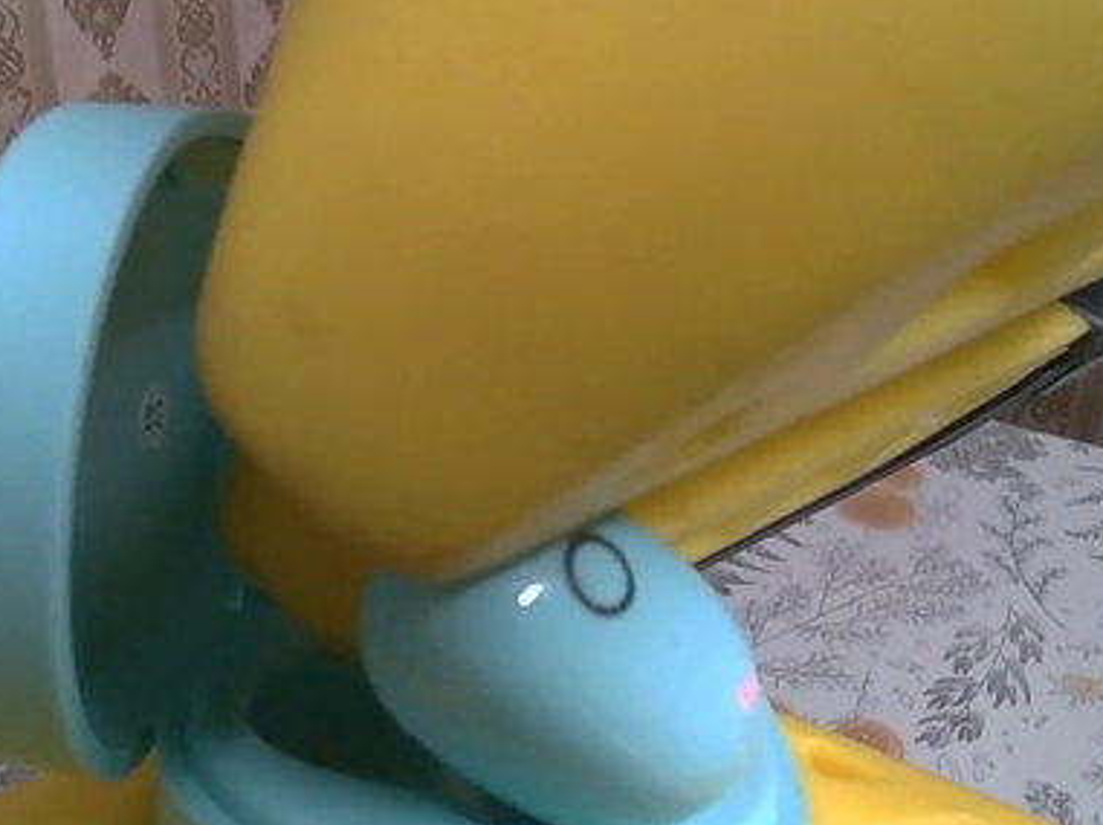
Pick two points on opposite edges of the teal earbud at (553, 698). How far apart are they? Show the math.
Physical size ~ 1.7 cm
Edge pixels: (412, 735), (748, 649)
Size in pixels = sqrt((748 - 412)**2 + (735 - 649)**2) = 347 px
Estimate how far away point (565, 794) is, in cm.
5.2
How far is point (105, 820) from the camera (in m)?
0.069
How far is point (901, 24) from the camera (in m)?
0.034
